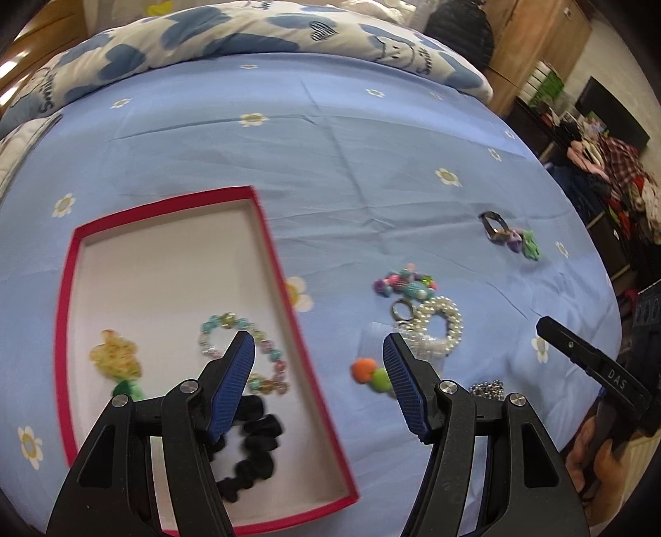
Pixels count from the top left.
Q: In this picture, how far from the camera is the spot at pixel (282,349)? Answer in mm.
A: approx. 192 mm
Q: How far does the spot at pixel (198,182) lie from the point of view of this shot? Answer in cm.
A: approx. 26.5 cm
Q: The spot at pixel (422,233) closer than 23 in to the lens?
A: yes
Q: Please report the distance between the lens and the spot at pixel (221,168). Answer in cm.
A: approx. 28.2 cm
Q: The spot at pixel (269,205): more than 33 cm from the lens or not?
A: no
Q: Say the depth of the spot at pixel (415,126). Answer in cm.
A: approx. 44.3 cm
